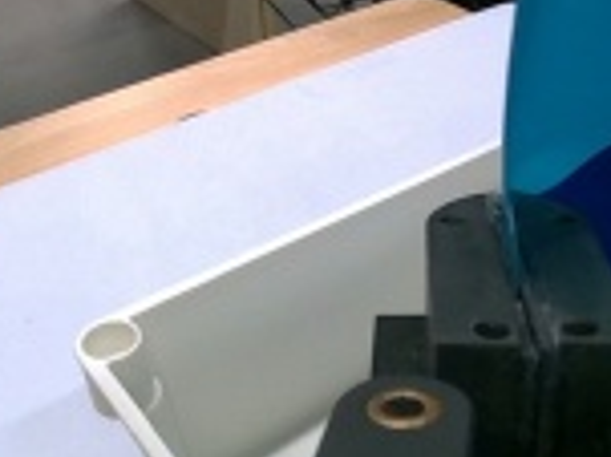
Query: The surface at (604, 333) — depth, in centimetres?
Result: It's 7.8 centimetres away.
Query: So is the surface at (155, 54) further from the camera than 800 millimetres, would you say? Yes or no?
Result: yes
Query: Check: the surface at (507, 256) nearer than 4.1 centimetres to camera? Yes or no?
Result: no
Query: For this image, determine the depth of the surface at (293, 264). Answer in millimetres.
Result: 303 millimetres from the camera.
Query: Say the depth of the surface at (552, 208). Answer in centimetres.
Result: Approximately 11.0 centimetres.
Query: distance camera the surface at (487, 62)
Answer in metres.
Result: The camera is 0.564 metres from the surface at (487, 62).
